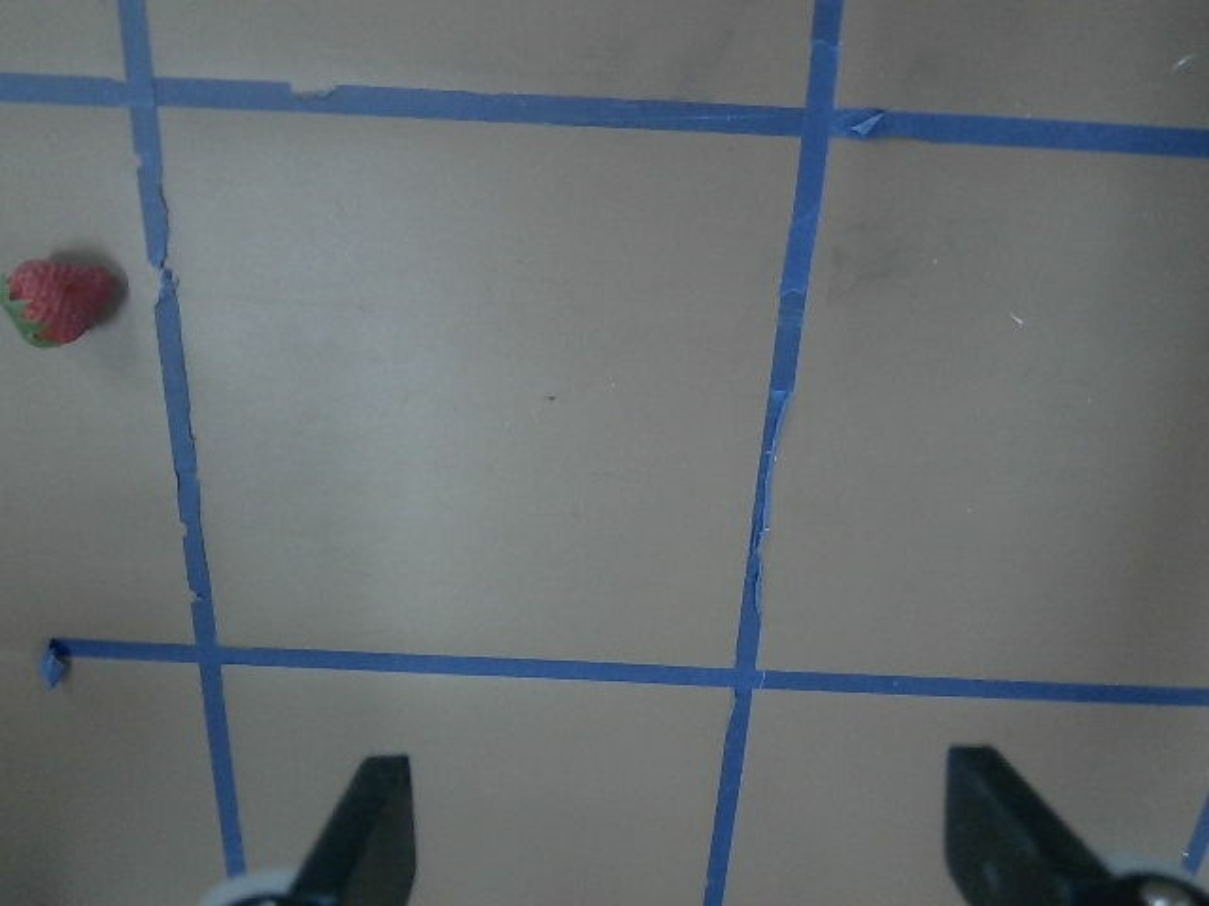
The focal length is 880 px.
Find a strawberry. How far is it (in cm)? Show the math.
Position in the image: (57, 301)
Edge pixels: (58, 263), (58, 344)
Size in the image = 344 - 263 = 81 px
True size ≈ 3.0 cm
Depth = focal length * true size / size in the image = 880 * 3.0 / 81 = 32.6 cm
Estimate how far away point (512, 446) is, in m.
0.362
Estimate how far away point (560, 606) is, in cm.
38.9
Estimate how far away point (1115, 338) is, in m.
0.345
